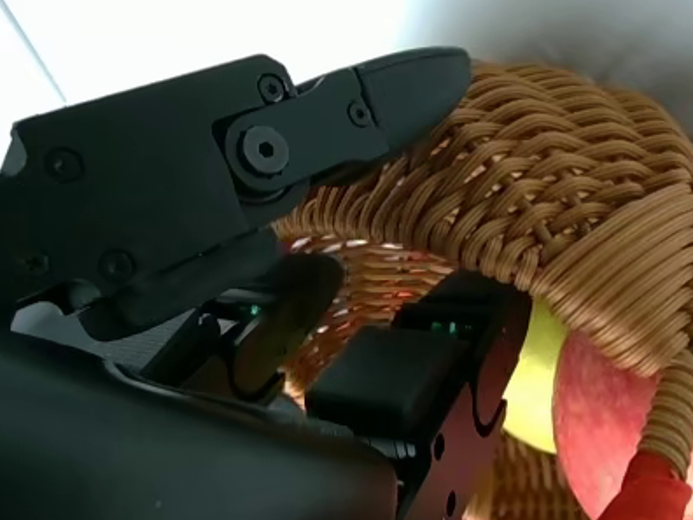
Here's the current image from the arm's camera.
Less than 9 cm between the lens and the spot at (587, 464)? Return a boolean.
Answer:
False
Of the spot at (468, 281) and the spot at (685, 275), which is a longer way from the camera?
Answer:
Looks like the spot at (468, 281).
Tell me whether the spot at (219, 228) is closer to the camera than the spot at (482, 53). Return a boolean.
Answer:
True
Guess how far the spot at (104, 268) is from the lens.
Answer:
Somewhere near 8.1 cm.
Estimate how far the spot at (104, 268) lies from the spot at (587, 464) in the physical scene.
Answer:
Straight line: 13.5 cm.
